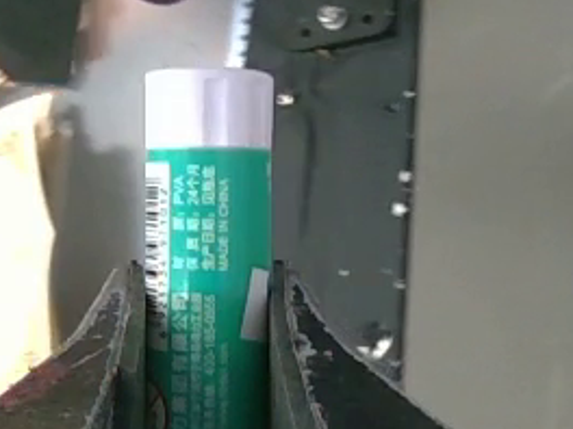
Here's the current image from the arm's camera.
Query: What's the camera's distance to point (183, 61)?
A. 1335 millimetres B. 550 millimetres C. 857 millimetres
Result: B
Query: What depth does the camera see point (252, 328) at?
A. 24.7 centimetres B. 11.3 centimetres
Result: B
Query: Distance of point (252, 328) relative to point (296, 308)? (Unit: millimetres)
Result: 10 millimetres.
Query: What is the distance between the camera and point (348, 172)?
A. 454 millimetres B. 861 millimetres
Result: A
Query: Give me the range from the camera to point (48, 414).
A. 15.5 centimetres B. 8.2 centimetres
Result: B
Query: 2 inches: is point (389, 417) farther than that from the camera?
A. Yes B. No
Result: A
